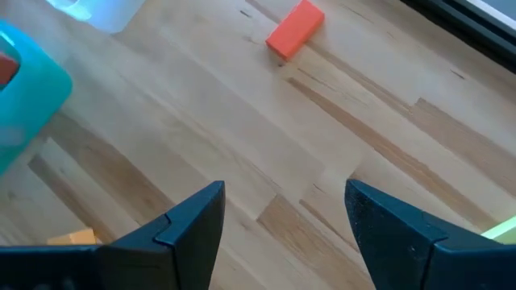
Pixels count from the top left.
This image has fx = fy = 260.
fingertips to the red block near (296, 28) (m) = 0.215
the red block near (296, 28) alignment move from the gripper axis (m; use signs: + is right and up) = 0.024, 0.074
